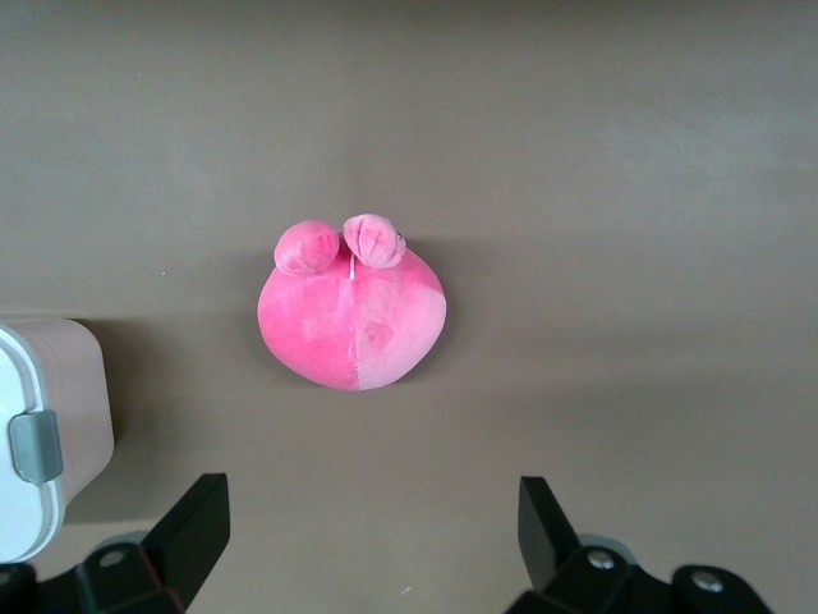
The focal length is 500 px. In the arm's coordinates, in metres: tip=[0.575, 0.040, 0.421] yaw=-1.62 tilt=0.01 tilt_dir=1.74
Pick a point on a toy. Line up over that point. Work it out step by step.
Toy: pixel (350, 303)
Where the gripper would land: (399, 334)
Offset right in the image ≈ -0.043 m
Offset up in the image ≈ 0.032 m
Image right, in the arm's axes = (cos(yaw), sin(yaw)) = (cos(-1.62), sin(-1.62)) = (-0.049, -0.999)
Image up, in the arm's axes = (-sin(yaw), cos(yaw)) = (0.999, -0.049)
Move = offset right · image right + offset up · image up = -0.043 · (-0.049, -0.999) + 0.032 · (0.999, -0.049) = (0.034, 0.041) m
New position = tip + move = (0.575, 0.040) + (0.034, 0.041) = (0.609, 0.081) m
Length of the move = √(0.034² + 0.041²) = 0.053 m
Lined up to begin with (within 0.02 m)? 0.053 ≥ 0.02, so no
